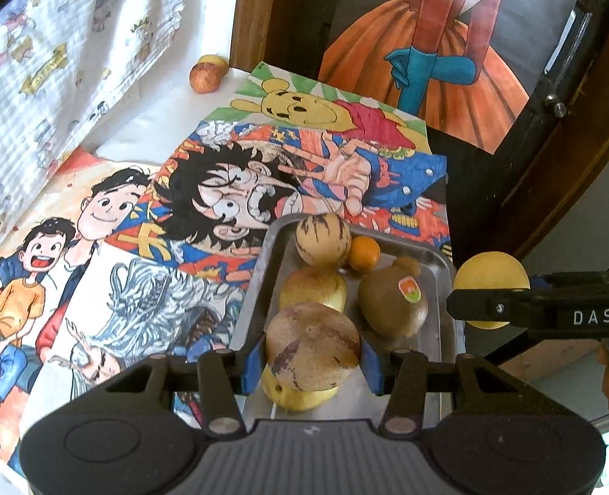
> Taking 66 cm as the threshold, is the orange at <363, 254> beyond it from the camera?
no
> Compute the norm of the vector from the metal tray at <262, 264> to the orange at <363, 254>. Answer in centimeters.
about 9.4 cm
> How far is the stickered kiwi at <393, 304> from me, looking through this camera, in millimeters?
about 226 mm
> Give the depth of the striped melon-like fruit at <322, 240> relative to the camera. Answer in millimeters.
about 256 mm
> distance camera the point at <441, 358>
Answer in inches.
about 9.5 in
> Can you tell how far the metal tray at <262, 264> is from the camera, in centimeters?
about 26.5 cm
